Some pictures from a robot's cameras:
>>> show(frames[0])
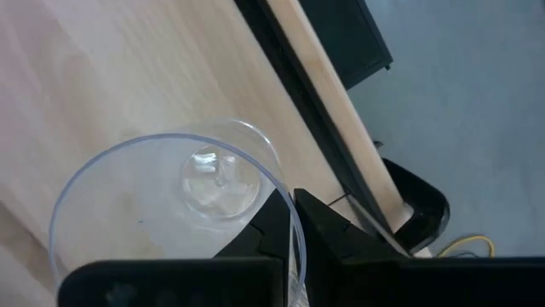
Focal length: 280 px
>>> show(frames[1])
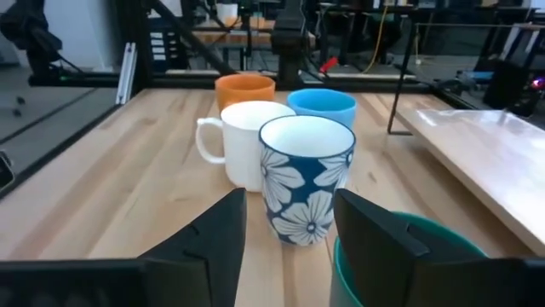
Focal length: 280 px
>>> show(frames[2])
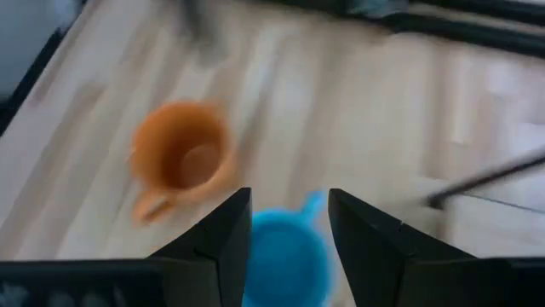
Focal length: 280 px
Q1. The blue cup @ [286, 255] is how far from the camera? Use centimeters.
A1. 28.9

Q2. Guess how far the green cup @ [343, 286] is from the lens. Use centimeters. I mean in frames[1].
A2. 12.2

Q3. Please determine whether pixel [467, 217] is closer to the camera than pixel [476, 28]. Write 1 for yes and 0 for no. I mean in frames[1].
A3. 1

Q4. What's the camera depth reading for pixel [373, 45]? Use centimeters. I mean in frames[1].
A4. 390.2

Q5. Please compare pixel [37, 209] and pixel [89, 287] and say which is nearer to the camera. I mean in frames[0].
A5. pixel [89, 287]

